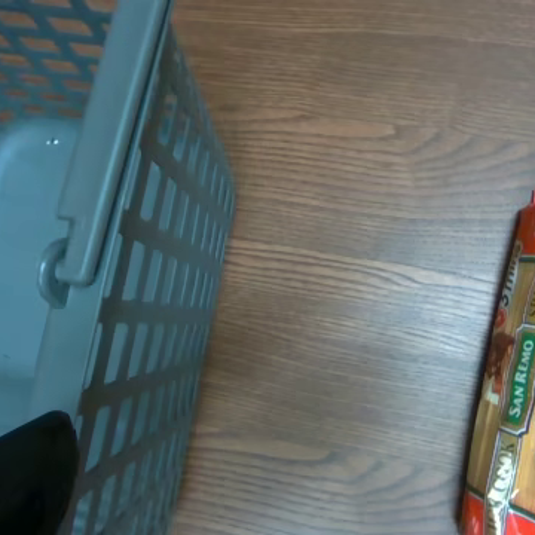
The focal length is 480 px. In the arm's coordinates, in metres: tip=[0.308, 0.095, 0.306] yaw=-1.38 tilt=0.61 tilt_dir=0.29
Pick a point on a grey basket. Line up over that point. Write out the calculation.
Grey basket: at (40, 192)
Going straight down, the gripper lands at: (347, 366)
Gap right in the image: about -0.282 m
Gap up in the image: about 0.154 m
Image right, in the arm's axes = (cos(yaw), sin(yaw)) = (cos(-1.38), sin(-1.38)) = (0.190, -0.982)
Image up, in the arm's axes = (-sin(yaw), cos(yaw)) = (0.982, 0.190)
Move = gap right * image right + gap up * image up = -0.282 * (0.190, -0.982) + 0.154 * (0.982, 0.190) = (0.098, 0.306) m
Goal = tip + move = (0.308, 0.095) + (0.098, 0.306) = (0.406, 0.401) m
Length of the move = sqrt(0.098^2 + 0.306^2) = 0.321 m
Lined up already (within 0.02 m)? 0.321 >= 0.02, so no
